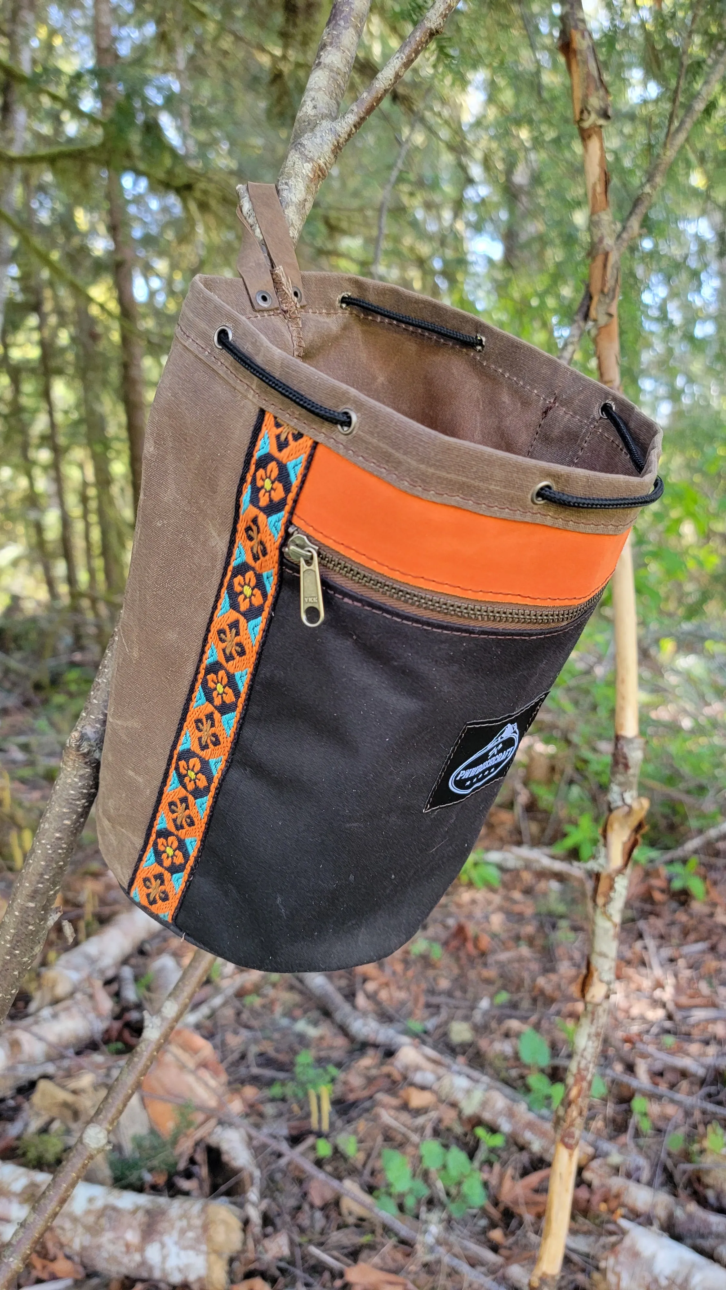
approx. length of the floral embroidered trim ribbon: 18.5cm.
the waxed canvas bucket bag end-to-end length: 25.5cm.
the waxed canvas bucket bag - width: 16.3cm.
